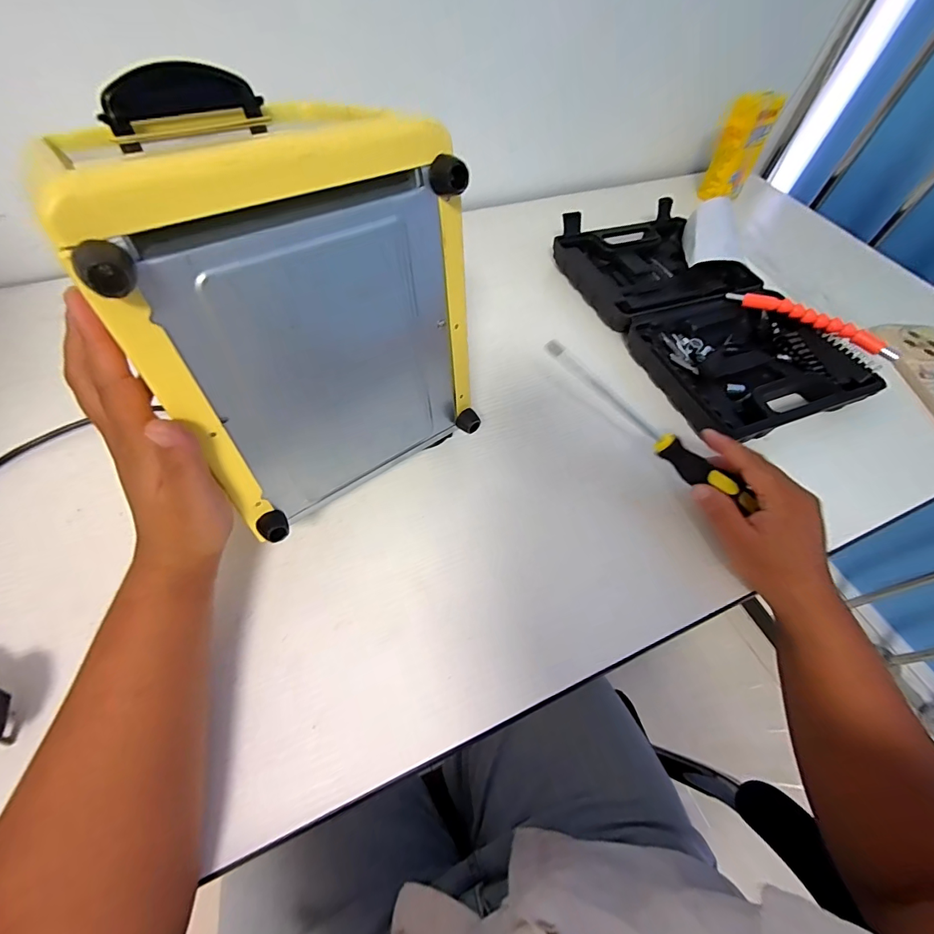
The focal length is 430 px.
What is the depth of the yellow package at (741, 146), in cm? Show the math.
Endpoints: (764, 91), (712, 199)
Physical size ≈ 17.6 cm
Size in pixels = sqrt((764 - 712)^2 + (199 - 91)^2) = 120 px
Depth = focal length * physical size / size in pixels = 430 * 17.6 / 120 = 63.1 cm
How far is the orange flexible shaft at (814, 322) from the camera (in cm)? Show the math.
Endpoints: (727, 293), (900, 357)
Physical size ≈ 19.5 cm
Size in pixels = sqrt((900 - 727)^2 + (357 - 293)^2) = 184 px
Depth = focal length * physical size / size in pixels = 430 * 19.5 / 184 = 45.6 cm
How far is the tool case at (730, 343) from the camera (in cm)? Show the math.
Endpoints: (564, 215), (806, 417)
Physical size ≈ 36.9 cm
Size in pixels = sqrt((806 - 564)^2 + (417 - 215)^2) = 315 px
Depth = focal length * physical size / size in pixels = 430 * 36.9 / 315 = 50.4 cm
